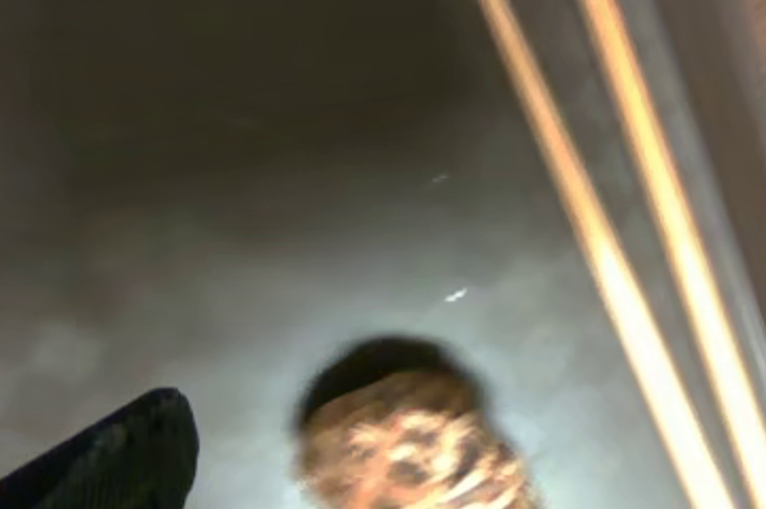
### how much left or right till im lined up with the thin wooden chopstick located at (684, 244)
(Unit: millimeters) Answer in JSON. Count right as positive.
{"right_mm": 51}

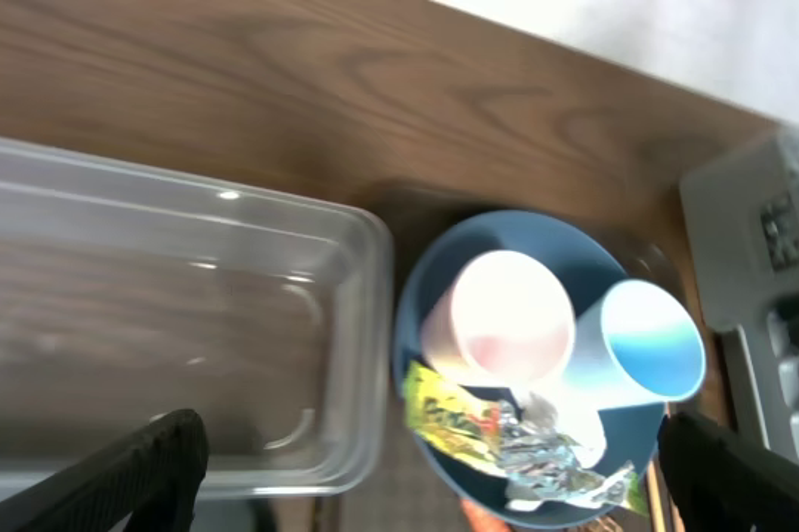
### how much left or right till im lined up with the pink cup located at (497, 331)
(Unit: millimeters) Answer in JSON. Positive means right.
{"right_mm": 34}

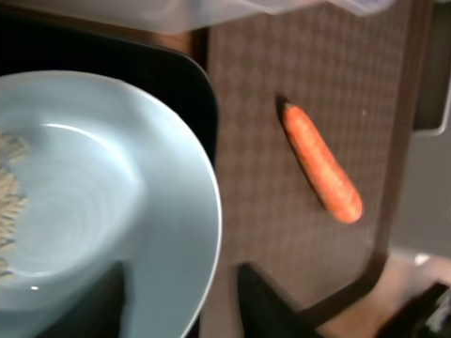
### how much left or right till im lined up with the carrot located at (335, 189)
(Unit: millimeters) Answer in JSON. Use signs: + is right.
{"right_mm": 119}

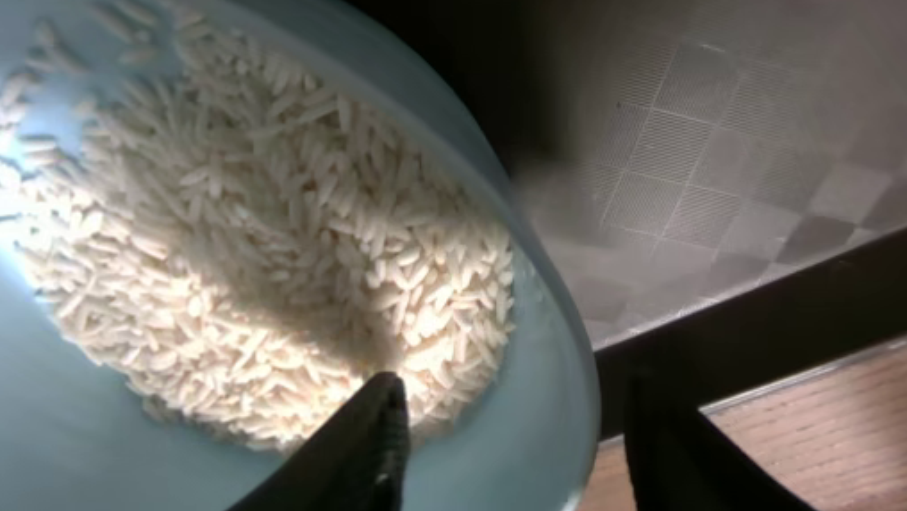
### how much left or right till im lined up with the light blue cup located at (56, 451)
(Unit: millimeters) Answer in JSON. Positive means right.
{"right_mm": -87}

